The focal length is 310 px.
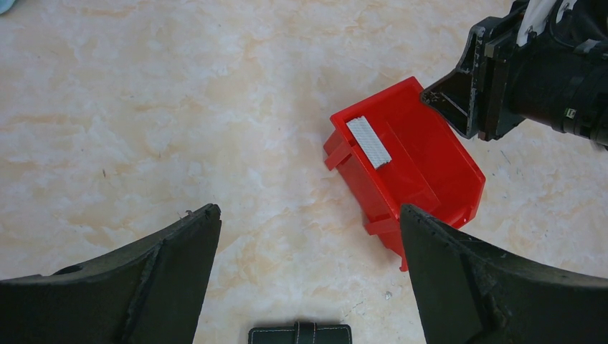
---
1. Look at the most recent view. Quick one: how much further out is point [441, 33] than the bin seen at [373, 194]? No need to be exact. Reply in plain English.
I'd say 17cm.
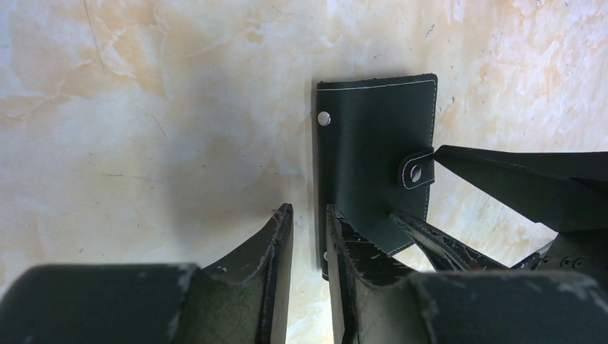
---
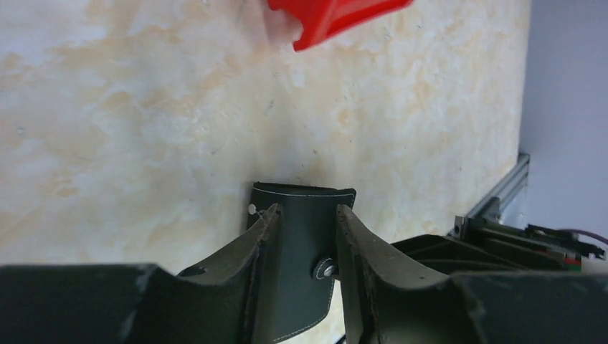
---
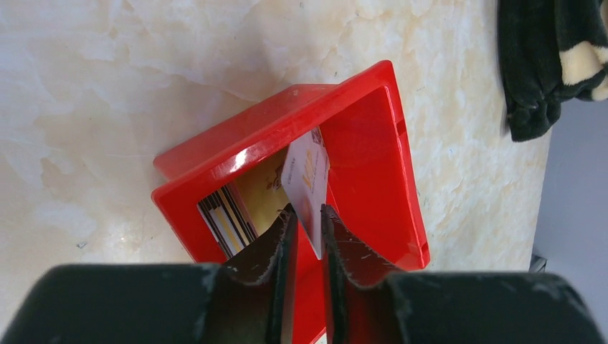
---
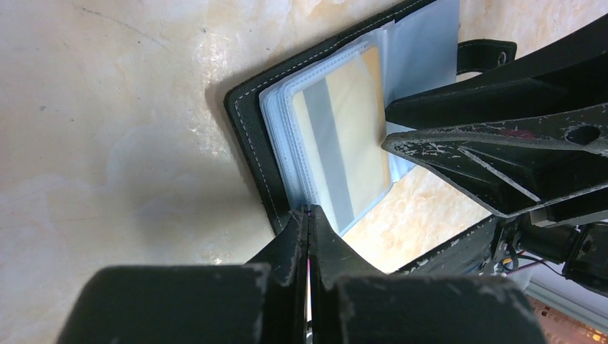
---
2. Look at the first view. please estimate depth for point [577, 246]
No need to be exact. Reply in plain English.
43cm or so.
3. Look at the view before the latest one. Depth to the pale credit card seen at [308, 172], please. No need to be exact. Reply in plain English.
Maybe 15cm.
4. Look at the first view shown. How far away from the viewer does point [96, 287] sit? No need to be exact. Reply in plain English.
Close to 6cm.
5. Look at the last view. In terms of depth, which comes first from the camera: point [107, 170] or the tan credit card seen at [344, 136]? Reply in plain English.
The closer one is point [107, 170].
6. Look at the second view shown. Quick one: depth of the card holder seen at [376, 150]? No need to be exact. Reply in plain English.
Roughly 16cm from the viewpoint.
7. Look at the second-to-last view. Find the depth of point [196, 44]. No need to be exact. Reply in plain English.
I'd estimate 17cm.
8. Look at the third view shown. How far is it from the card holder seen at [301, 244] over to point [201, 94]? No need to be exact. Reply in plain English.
Roughly 11cm.
